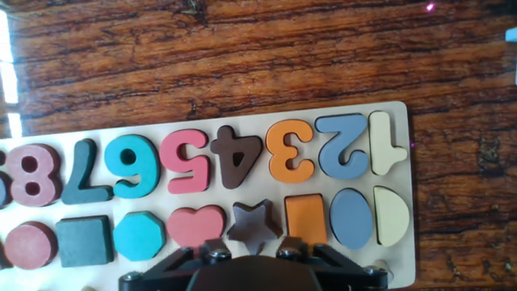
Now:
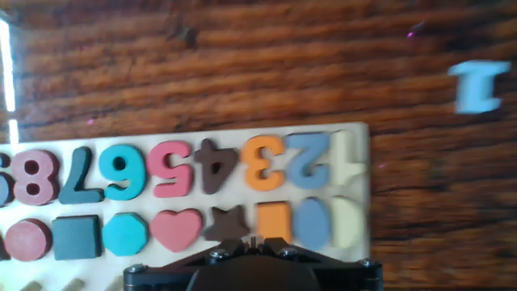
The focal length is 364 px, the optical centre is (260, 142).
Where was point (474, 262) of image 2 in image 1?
out of view
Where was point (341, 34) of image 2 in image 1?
out of view
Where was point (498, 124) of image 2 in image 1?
out of view
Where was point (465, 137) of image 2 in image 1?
out of view
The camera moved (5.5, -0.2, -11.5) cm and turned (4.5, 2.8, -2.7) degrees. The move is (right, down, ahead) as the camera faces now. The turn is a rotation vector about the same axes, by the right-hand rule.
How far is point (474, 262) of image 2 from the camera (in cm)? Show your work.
In image 1: out of view, so can't triangulate
Depth ≈ 40.4 cm
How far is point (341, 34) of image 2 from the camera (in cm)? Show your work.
In image 1: out of view, so can't triangulate
Depth ≈ 38.7 cm
